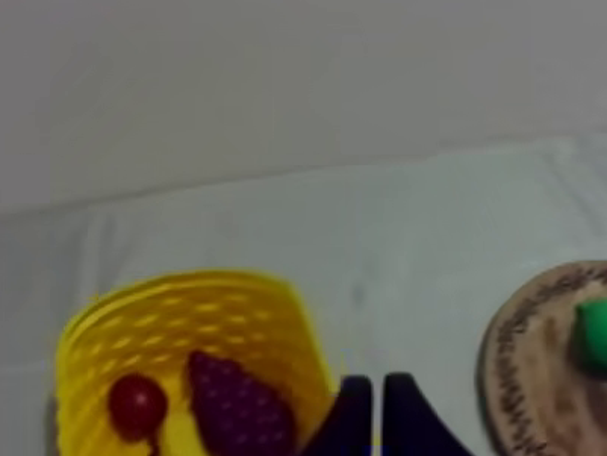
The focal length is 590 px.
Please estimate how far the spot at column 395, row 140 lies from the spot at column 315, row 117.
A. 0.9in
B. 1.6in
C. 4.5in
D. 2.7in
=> C.
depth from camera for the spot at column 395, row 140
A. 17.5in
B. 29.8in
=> B.
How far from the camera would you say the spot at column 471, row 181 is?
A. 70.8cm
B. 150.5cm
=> A.
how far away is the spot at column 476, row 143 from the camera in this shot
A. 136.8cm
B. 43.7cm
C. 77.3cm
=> C.
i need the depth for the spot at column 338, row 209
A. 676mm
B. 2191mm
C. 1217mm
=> A.
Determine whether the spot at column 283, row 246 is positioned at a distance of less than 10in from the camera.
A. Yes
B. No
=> B.
